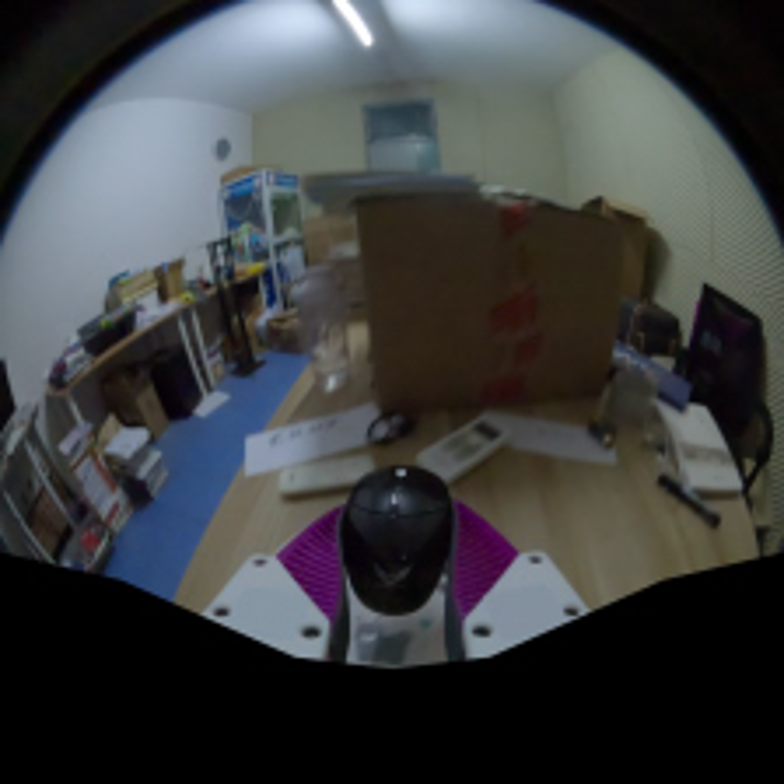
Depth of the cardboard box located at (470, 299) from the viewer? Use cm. 37.7
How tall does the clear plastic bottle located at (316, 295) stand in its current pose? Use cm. 20.6
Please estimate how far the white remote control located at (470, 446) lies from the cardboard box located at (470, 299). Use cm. 18.9
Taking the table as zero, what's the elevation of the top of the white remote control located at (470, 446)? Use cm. 1.9
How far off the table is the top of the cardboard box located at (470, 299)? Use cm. 30.1
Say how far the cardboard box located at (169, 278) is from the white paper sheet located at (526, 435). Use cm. 258.5
